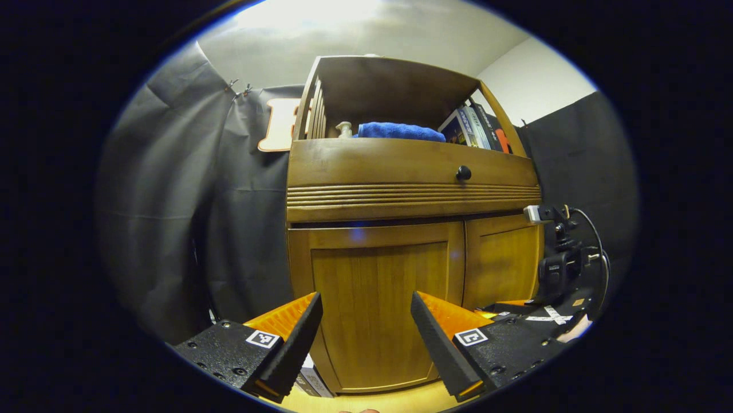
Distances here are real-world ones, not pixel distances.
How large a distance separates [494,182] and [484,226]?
10.1cm

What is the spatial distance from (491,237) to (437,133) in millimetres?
253

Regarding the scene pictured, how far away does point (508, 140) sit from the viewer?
0.38 m

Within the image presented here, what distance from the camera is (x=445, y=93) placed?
513 millimetres

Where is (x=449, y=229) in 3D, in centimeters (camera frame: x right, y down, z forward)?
(13.1, 3.5, 26.8)

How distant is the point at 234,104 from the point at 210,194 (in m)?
0.57

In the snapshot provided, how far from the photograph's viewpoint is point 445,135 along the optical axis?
592mm

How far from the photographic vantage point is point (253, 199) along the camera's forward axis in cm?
58.0

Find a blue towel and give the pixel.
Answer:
(399,131)

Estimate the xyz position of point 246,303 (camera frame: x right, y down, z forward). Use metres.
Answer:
(-0.442, 0.388, 0.479)

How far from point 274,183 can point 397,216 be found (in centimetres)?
53.7

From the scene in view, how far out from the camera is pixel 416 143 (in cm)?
28.3

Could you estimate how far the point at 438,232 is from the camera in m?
0.27

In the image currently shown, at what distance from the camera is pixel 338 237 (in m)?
0.24

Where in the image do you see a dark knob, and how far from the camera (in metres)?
(463, 172), 0.266 metres

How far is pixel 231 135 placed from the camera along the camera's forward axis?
55.3 centimetres

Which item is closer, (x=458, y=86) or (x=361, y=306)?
(x=361, y=306)

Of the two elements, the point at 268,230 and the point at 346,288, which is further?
the point at 268,230

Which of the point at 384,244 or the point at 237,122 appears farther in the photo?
the point at 237,122
